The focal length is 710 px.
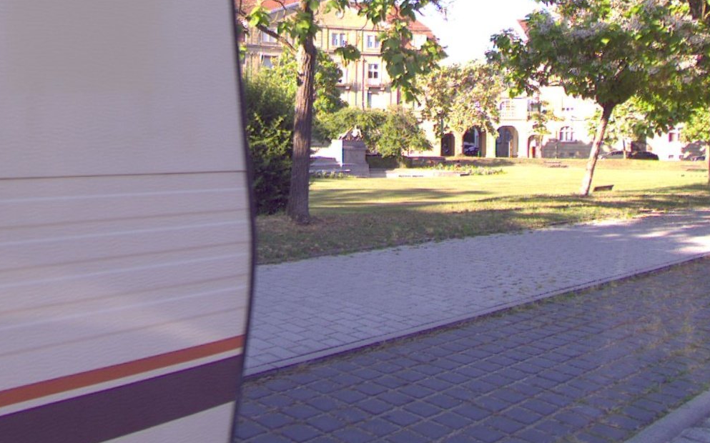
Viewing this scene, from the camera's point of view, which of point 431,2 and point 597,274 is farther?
point 431,2

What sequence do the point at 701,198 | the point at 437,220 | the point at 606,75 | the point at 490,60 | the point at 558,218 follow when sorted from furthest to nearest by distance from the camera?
the point at 701,198, the point at 490,60, the point at 606,75, the point at 558,218, the point at 437,220

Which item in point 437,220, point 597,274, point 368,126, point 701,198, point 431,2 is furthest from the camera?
point 368,126

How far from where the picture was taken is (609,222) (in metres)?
13.5

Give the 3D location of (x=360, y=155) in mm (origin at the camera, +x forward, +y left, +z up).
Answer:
(68296, -378, 6145)

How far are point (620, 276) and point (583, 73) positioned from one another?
25.1 ft

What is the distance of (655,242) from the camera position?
1124 cm

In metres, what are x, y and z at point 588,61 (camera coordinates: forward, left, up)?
(15.17, -4.81, 3.24)

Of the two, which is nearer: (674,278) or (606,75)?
(674,278)

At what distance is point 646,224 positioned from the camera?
44.2 feet

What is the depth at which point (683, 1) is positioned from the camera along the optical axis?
1429cm

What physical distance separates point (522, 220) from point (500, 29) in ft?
18.6

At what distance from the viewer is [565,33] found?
1464 cm

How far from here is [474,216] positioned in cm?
1233

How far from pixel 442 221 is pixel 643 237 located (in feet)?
9.93

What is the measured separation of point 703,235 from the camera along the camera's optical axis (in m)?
12.3

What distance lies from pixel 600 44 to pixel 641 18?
2317mm

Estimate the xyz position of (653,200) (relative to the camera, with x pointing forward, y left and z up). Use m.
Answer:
(17.36, -6.83, 0.52)

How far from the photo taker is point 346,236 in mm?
9728

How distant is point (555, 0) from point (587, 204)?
5.48m

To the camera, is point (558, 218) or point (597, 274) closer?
point (597, 274)

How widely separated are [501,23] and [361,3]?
849 centimetres

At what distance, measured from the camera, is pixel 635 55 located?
48.8 feet
